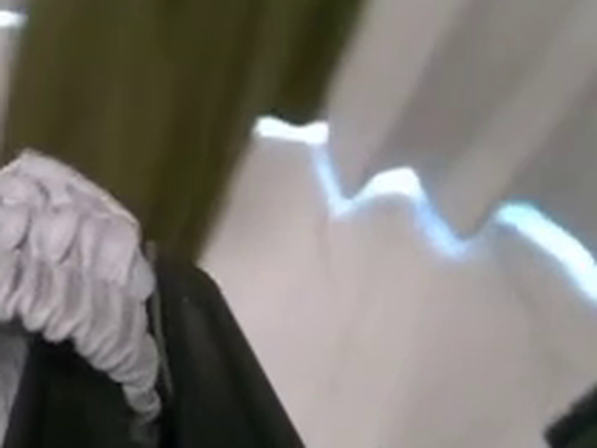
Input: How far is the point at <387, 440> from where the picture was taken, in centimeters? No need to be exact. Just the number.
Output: 120
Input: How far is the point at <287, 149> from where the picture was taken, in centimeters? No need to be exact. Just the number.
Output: 143
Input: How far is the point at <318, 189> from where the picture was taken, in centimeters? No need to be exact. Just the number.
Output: 142
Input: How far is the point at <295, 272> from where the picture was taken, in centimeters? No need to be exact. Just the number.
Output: 131
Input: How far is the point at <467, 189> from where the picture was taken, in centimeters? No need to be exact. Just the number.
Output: 139
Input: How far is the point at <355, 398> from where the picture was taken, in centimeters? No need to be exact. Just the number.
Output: 122
